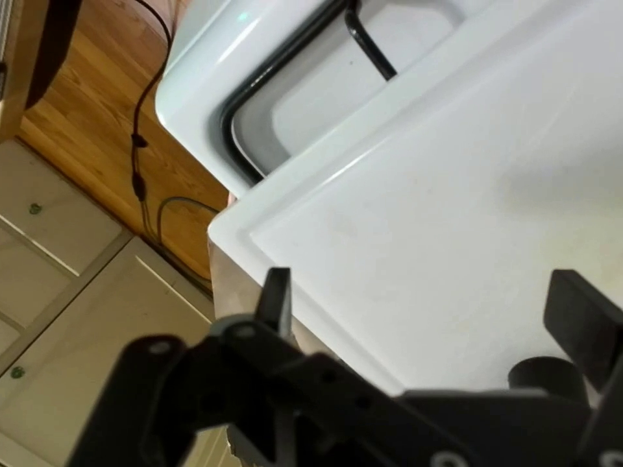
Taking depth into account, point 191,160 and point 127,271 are 0.5 m apart.
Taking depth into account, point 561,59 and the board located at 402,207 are 0.1 m apart.
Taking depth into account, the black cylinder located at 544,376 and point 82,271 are 1.5 m apart.
